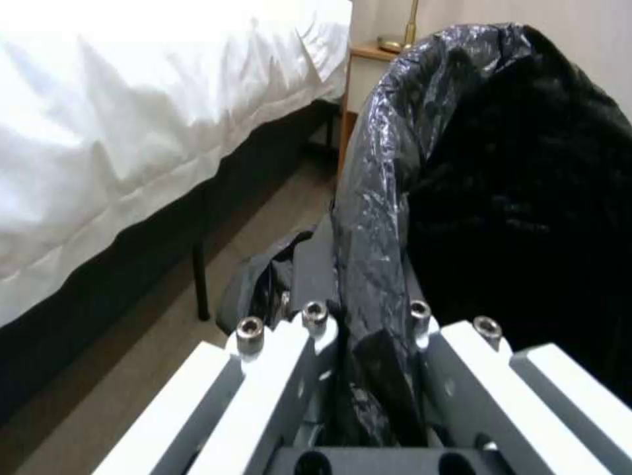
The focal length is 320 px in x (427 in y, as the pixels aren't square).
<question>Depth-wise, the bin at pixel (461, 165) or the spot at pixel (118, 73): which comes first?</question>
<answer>bin at pixel (461, 165)</answer>
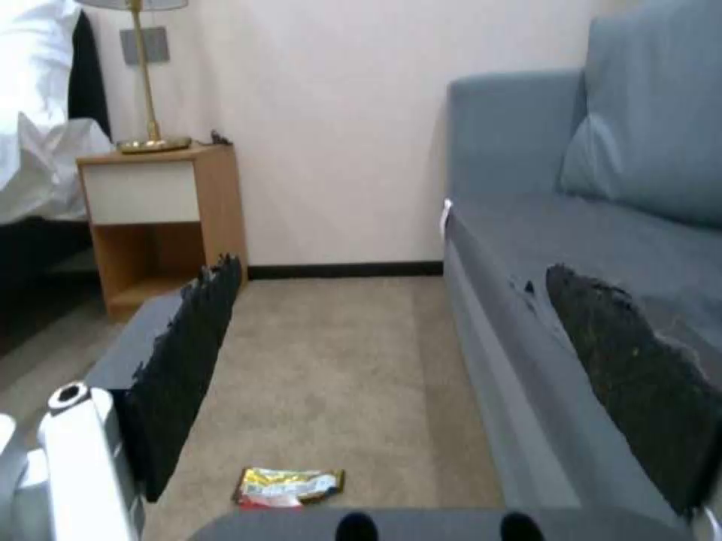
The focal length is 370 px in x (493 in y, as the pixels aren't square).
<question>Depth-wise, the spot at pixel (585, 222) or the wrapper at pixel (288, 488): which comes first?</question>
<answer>wrapper at pixel (288, 488)</answer>
